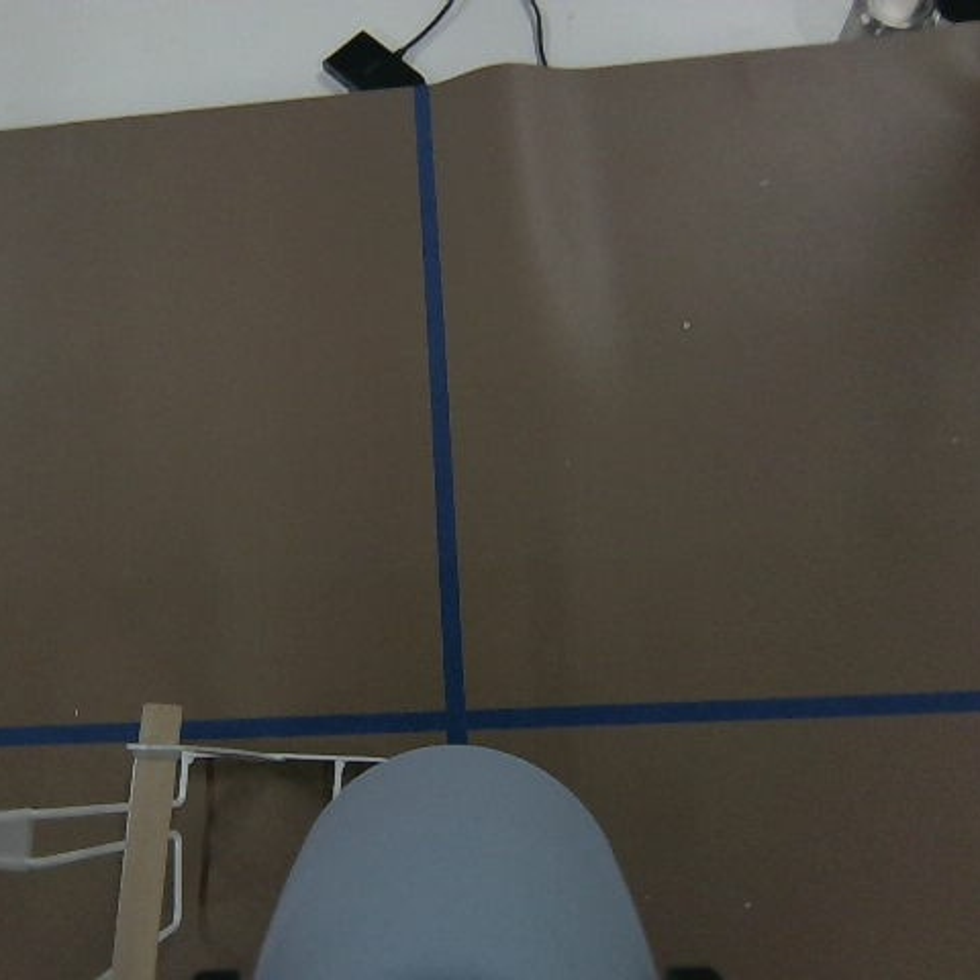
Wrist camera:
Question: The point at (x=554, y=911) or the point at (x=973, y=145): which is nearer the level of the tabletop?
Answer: point at (x=973, y=145)

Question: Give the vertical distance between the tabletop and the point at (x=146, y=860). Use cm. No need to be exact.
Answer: 17

